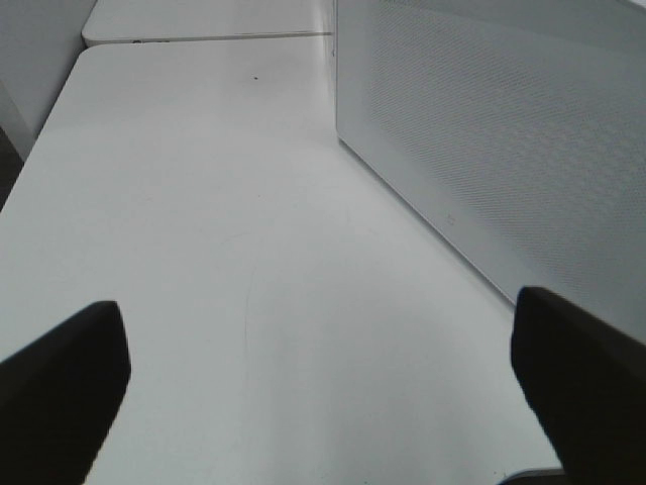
distance camera to the point at (572, 240): 30.1 centimeters.
closer one (the point at (430, 73), the point at (16, 315)): The point at (430, 73).
the point at (563, 196) distance to camera: 29.5 centimeters.
depth to the point at (379, 275): 43.8 centimeters.
the point at (112, 389) z distance from camera: 11.3 centimeters.
measured depth of the point at (24, 59): 56.5 centimeters.
d(the point at (563, 196), the point at (112, 389)): 26.8 centimeters.
